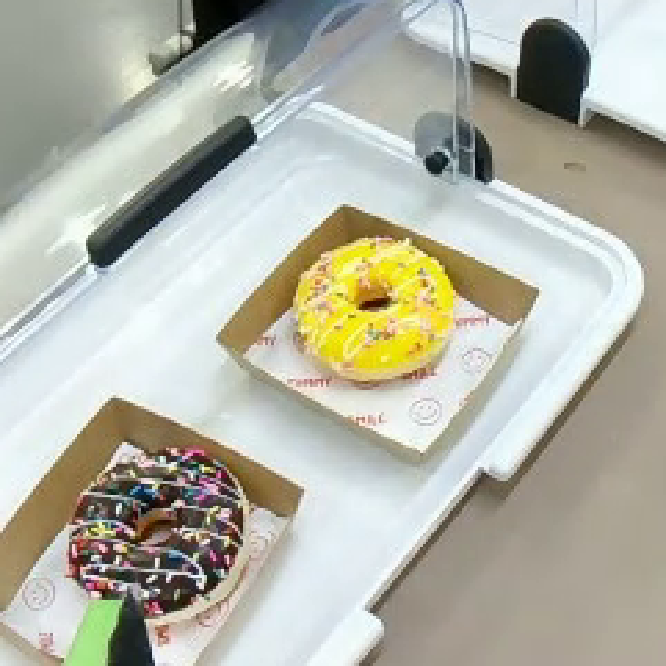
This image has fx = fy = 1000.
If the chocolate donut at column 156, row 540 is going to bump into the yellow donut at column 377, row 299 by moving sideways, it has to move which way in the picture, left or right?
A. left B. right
B.

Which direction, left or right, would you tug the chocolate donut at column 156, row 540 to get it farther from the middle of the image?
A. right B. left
B.

